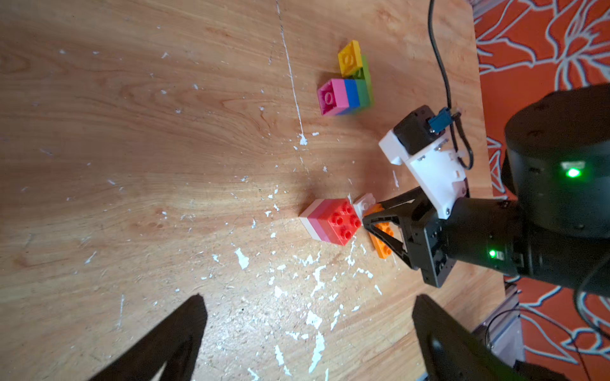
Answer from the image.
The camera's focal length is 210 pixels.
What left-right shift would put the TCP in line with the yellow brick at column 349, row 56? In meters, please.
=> 0.054 meters right to line up with the yellow brick at column 349, row 56.
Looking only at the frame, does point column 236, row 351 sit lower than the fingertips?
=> Yes.
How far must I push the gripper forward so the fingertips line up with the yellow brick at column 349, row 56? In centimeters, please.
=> Still 26.4 centimeters.
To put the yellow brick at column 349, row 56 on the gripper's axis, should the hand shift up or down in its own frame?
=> To aim directly at the yellow brick at column 349, row 56, the end effector must shift, in its own frame, up.
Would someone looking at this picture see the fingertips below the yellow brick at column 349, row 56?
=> Yes.
